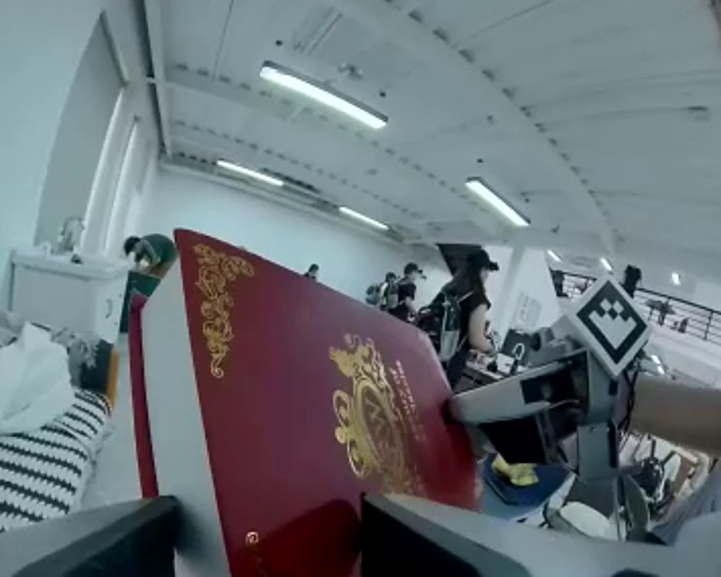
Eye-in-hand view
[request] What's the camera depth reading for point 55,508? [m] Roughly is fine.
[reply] 0.33m
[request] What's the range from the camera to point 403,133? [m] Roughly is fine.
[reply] 3.58m
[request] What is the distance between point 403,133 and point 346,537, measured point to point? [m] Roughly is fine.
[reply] 4.01m
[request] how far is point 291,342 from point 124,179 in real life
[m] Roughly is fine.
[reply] 4.63m
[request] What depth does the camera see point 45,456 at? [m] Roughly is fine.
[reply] 0.42m
